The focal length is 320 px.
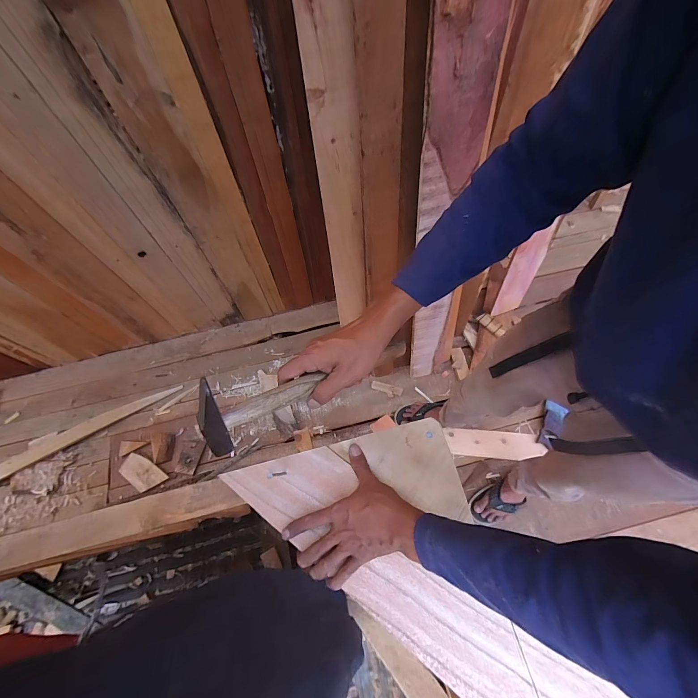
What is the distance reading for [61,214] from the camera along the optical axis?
2.785 feet

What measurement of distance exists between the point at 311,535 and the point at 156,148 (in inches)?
34.52

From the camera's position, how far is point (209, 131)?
0.75 meters

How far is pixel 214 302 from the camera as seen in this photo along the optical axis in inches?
50.16

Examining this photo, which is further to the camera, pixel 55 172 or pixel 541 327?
pixel 55 172

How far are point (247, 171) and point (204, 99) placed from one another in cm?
18.3

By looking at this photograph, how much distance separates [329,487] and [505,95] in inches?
30.14

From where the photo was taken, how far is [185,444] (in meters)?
1.21

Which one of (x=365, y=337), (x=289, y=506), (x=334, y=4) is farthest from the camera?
(x=334, y=4)

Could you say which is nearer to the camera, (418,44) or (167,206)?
(418,44)

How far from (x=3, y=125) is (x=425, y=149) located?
0.85 m

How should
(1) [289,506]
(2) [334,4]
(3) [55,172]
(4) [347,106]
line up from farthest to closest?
(3) [55,172]
(4) [347,106]
(2) [334,4]
(1) [289,506]

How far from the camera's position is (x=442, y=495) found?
43.0 centimetres

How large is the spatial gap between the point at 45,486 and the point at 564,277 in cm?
222.9

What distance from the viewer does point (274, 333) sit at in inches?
55.25

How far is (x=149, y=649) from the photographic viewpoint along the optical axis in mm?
398

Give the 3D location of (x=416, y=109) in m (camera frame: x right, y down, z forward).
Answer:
(0.127, -0.453, 0.614)

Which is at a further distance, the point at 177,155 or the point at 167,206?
the point at 167,206

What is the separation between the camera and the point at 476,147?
61.8 cm

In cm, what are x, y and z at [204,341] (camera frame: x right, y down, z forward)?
(-62.4, -3.4, 140.3)

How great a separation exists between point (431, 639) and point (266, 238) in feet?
3.46

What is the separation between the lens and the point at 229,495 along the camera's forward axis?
456mm

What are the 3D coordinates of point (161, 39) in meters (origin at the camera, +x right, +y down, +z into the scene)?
(-0.346, -0.572, 0.601)
